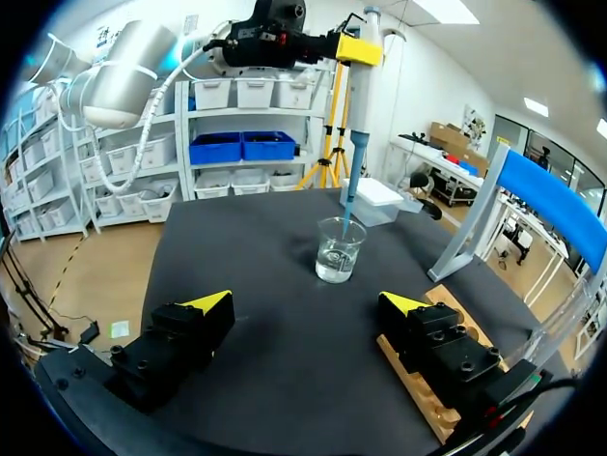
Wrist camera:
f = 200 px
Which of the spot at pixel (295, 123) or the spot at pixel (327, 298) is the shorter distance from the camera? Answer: spot at pixel (327, 298)
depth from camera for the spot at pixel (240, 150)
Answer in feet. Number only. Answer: 4.7
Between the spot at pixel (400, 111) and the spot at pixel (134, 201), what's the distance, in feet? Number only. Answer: 10.7
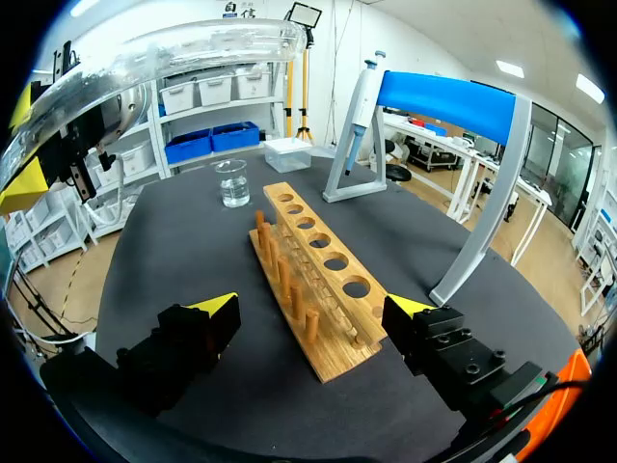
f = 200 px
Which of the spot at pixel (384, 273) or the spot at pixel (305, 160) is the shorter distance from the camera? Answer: spot at pixel (384, 273)
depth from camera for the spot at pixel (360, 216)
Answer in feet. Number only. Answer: 1.2
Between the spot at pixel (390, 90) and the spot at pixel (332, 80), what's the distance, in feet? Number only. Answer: 7.9
